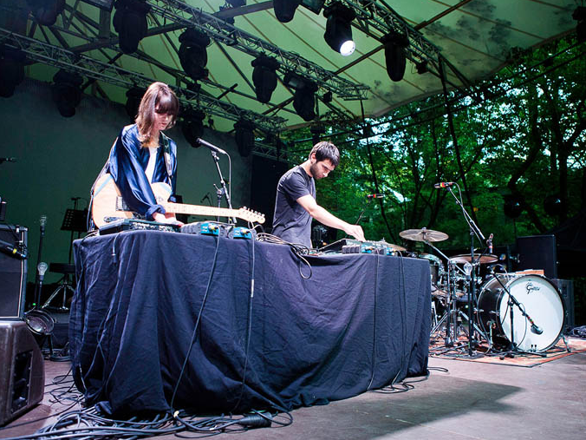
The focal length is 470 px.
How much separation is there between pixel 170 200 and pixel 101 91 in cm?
1143

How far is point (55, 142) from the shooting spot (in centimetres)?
1230

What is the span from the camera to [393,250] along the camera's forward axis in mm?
3995

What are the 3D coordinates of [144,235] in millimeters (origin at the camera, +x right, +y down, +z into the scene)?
(-785, 82, 2518)

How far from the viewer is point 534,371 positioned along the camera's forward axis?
480 cm

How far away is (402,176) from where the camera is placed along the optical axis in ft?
58.6

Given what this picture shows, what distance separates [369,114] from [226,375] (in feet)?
37.2

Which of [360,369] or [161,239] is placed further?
[360,369]

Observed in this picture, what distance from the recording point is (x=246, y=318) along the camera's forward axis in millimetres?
2863

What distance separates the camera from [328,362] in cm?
327

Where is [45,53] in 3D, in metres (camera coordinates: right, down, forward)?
(-5.51, -3.72, 10.65)

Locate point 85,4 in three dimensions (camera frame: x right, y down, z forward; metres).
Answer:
(-4.71, -4.89, 10.79)

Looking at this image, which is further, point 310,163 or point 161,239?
point 310,163

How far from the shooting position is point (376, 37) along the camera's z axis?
29.5 feet

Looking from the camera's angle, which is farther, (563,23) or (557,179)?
(557,179)

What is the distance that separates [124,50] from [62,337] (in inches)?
206

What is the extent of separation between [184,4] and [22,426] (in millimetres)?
8208

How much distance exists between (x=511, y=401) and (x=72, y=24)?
36.6 ft

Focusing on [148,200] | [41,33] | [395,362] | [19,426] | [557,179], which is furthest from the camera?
[557,179]

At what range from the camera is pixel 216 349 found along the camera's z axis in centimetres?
268

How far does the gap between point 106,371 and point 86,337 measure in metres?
0.34

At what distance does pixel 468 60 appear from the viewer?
10.6m

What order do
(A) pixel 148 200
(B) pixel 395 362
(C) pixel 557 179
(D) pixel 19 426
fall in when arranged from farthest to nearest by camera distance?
(C) pixel 557 179 > (B) pixel 395 362 > (A) pixel 148 200 > (D) pixel 19 426
